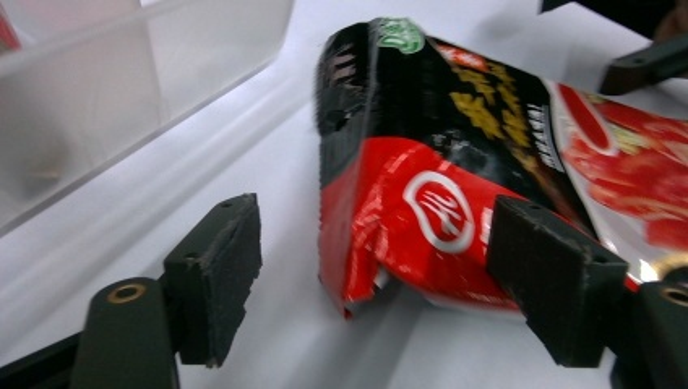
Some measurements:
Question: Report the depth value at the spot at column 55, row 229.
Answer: about 105 mm

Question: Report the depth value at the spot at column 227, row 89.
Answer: about 154 mm

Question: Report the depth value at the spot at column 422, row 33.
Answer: about 167 mm

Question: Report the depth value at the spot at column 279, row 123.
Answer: about 154 mm

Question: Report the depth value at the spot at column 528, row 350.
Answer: about 127 mm

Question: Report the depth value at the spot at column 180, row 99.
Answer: about 129 mm

